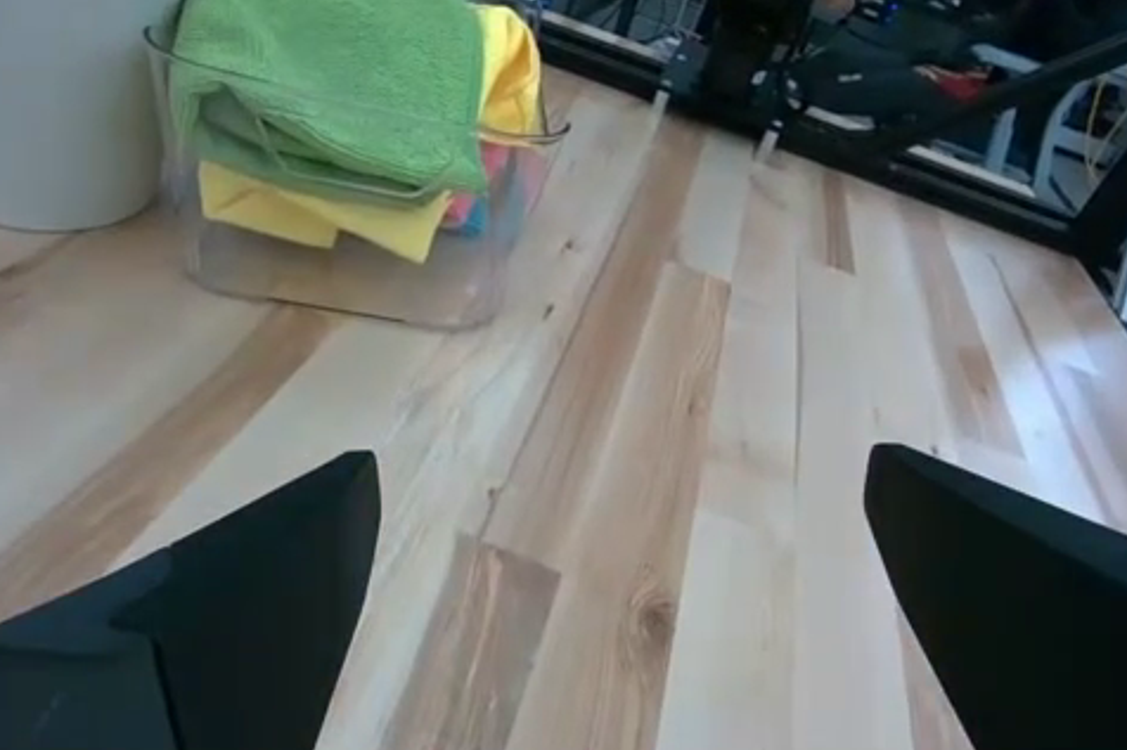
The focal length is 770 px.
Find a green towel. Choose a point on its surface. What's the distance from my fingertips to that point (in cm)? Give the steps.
Where the fingertips would meet: pixel (620, 483), depth ≈ 11.0 cm
Green towel: pixel (330, 41), depth ≈ 32.6 cm
Ahead = object depth - fingertip depth = 32.6 - 11.0 = 21.6 cm
Right of the fingertips ≈ -10.3 cm
Down from the fingertips ≈ -15.1 cm
Straight-line distance = √(ahead² + right² + down²) = √(21.6² + (-10.3)² + (-15.1)²) = 28.3 cm
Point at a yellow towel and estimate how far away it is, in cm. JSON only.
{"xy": [266, 209], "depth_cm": 33.2}
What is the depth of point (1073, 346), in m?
0.551
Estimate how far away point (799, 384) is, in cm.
41.3
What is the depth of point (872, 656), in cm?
28.2
